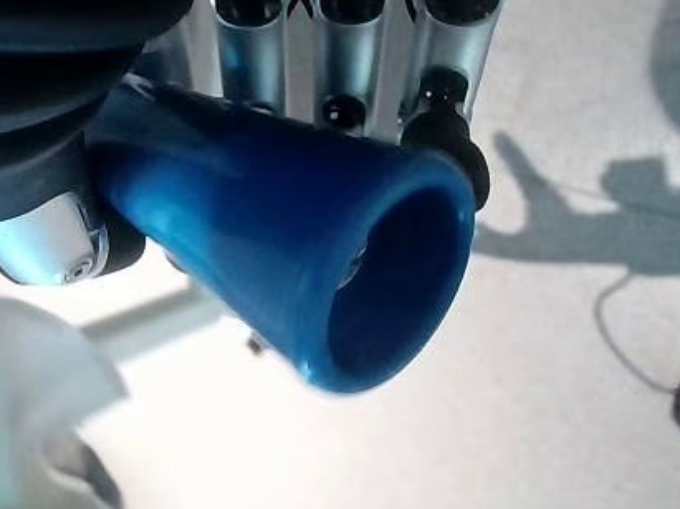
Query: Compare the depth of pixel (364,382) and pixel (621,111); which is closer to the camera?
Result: Pixel (364,382).
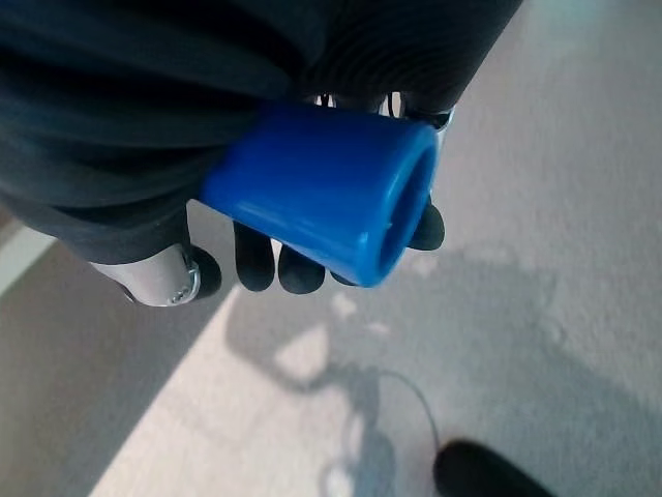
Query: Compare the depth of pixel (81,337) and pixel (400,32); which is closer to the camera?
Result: Pixel (400,32).
